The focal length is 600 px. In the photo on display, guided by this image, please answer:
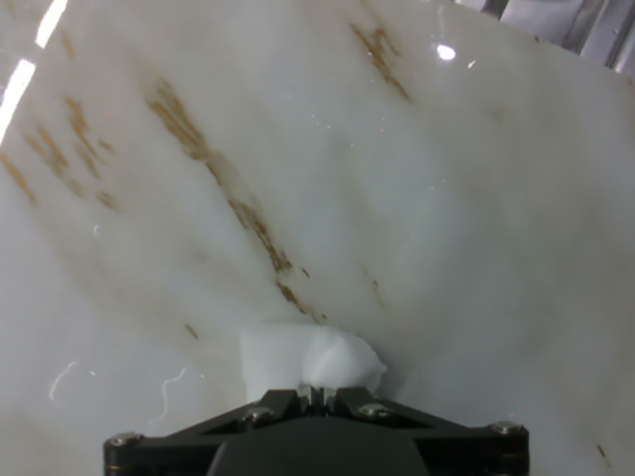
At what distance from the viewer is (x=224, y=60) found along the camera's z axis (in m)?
0.271

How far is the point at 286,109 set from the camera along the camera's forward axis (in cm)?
27.1

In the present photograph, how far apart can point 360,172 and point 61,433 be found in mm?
179

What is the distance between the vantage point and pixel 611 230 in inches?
10.65

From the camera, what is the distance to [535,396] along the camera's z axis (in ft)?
0.892

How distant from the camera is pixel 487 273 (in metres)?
0.271

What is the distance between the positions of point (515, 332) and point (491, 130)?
9.3 centimetres

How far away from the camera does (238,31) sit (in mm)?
270

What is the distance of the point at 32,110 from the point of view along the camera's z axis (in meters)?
0.272

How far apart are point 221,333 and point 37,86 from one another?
139 millimetres

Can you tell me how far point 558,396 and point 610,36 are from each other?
0.166m

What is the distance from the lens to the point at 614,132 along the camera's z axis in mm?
270

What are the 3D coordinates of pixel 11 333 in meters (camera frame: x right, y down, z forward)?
(-0.138, 0.043, 0.273)

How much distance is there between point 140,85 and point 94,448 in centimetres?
16.6

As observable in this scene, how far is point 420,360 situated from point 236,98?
145mm

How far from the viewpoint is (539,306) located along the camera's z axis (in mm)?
271

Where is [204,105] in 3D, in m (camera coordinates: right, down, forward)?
(-0.051, -0.060, 0.271)

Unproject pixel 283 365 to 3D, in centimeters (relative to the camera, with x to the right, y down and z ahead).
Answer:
(-1.4, 5.4, 25.2)
